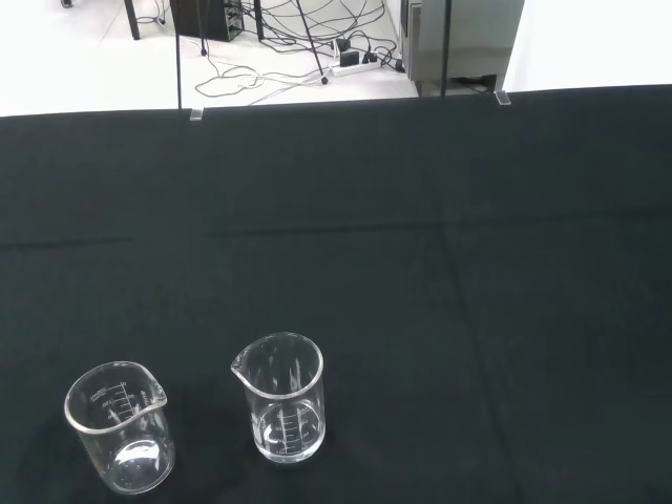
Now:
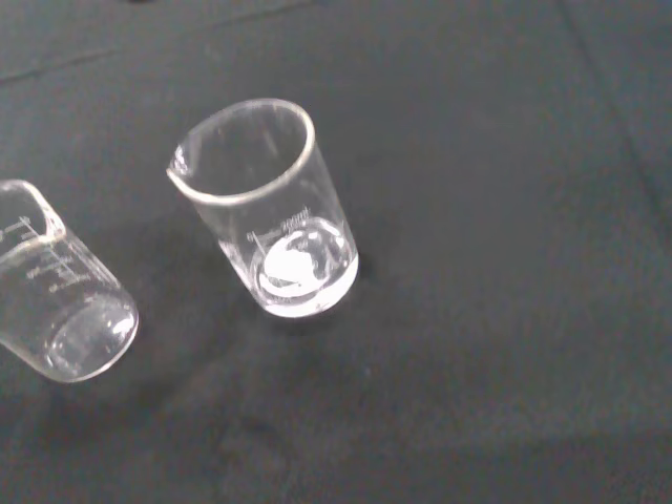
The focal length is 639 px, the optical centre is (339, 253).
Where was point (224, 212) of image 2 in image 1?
[266, 403]
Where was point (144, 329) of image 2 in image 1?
[179, 462]
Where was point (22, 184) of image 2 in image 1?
[137, 364]
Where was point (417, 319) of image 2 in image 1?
[358, 474]
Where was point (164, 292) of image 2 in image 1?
[189, 436]
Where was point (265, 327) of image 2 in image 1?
[261, 468]
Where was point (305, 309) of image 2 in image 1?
[290, 459]
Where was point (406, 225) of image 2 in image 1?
[353, 409]
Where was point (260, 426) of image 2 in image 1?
out of view
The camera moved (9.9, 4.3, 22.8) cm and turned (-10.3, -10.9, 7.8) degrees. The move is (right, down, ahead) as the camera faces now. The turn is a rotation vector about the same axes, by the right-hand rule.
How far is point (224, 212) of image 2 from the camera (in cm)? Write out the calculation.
In image 1: (266, 403)
Lens distortion: small
With the camera's turn undone = (266, 403) rotated by (10.3, 10.9, -7.8) degrees = (401, 285)
Disparity in x = 401 - 224 = 177 px
Pixels from centre = 401 - 339 = 62 px
Depth = (focal length * move right - pixels from centre * move ahead) / disparity = (639 * 9.9 - 62 * 22.8) / 177 = (6326.1 - 1413.6) / 177 = 4912.5 / 177 = 27.8 cm
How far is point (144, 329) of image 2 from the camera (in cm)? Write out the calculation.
In image 1: (179, 462)
Lens distortion: small
With the camera's turn undone = (179, 462) rotated by (10.3, 10.9, -7.8) degrees = (328, 347)
Disparity in x = 328 - 144 = 184 px
Pixels from centre = 328 - 339 = -11 px
Depth = (focal length * move right - pixels from centre * move ahead) / disparity = (639 * 9.9 - (-11) * 22.8) / 184 = (6326.1 - (-250.8)) / 184 = 6576.9 / 184 = 35.7 cm
